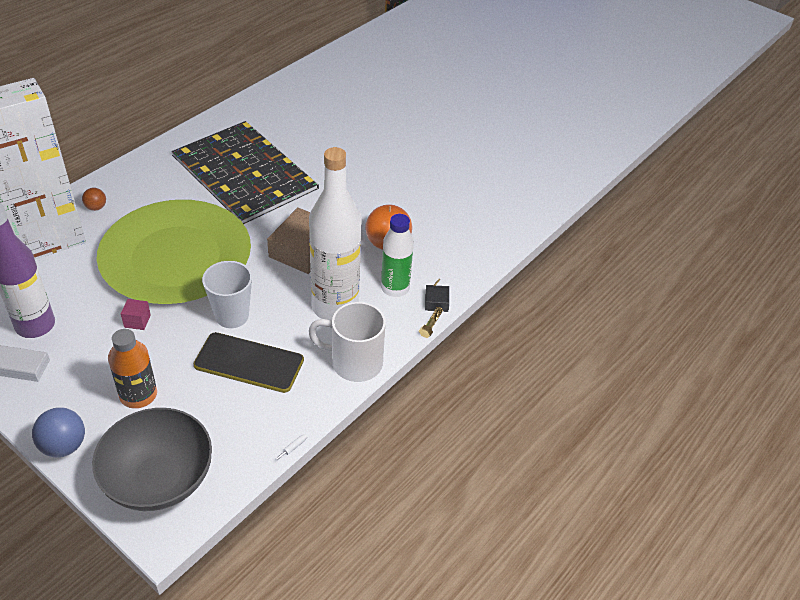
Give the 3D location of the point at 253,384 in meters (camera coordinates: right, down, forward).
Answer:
(-0.215, 0.124, 1.303)

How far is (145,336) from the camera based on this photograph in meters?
1.36

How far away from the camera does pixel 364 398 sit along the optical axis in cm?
130.0

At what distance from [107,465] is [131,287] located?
33.7 centimetres

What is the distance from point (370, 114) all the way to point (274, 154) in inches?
9.27

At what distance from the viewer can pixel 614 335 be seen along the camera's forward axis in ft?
7.28

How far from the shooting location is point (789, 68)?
3.12 metres

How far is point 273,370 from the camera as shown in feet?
4.32

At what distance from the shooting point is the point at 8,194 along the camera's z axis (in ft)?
4.43

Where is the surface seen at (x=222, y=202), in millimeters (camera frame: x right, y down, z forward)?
(-314, -173, 1572)

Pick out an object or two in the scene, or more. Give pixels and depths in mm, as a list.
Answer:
- mug [354,353]: 1272 mm
- bottle [334,241]: 1272 mm

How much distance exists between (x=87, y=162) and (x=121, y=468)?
160.7 centimetres

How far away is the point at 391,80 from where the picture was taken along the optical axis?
1869mm

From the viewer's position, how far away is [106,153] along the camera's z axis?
8.537ft

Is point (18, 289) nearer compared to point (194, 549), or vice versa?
point (194, 549)

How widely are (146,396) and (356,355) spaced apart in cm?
30.3

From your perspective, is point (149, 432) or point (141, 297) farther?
point (141, 297)
